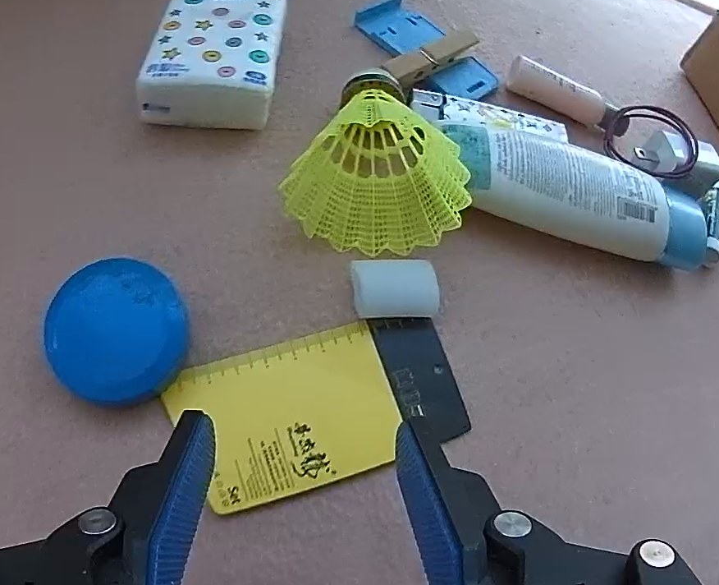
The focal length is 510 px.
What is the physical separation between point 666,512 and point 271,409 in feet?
0.567

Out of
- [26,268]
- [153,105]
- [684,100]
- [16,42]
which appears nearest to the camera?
[26,268]

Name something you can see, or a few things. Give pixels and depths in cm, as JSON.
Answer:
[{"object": "blue round lid", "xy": [115, 330], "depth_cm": 14.6}, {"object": "tissue pack", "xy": [215, 57], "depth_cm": 17.7}, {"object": "white cap", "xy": [395, 291], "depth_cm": 17.2}, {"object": "black card", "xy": [422, 380], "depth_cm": 17.5}, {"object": "blue bracket", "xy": [404, 30], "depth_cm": 24.0}, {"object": "lotion bottle", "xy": [573, 191], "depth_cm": 19.2}]

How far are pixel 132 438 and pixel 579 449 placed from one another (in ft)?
0.533

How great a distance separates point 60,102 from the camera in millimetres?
190

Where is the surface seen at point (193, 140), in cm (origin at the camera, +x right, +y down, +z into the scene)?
(-6.8, -6.3, 19.4)

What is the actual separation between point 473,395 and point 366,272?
0.059m

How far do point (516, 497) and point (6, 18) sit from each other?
348 millimetres

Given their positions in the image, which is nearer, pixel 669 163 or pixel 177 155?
pixel 177 155

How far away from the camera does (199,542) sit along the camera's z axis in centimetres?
14.0

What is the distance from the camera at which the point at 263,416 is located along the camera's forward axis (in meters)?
0.158

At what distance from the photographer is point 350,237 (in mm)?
187

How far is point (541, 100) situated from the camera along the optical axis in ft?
0.780

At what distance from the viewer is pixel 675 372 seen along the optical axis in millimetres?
200

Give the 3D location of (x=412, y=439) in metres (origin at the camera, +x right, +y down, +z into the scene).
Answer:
(0.012, 0.032, 0.106)

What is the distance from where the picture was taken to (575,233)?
19.7cm

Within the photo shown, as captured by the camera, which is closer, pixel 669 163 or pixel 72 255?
pixel 72 255

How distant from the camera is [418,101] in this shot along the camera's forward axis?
212 millimetres
